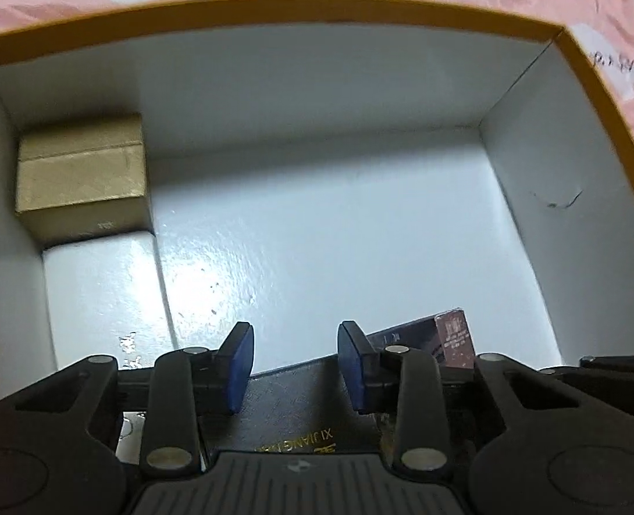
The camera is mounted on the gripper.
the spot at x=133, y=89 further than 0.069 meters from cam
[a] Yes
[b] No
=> a
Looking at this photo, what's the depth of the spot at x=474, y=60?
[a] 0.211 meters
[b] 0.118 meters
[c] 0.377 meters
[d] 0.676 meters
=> a
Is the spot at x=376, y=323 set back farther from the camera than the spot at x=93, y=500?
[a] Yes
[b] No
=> a
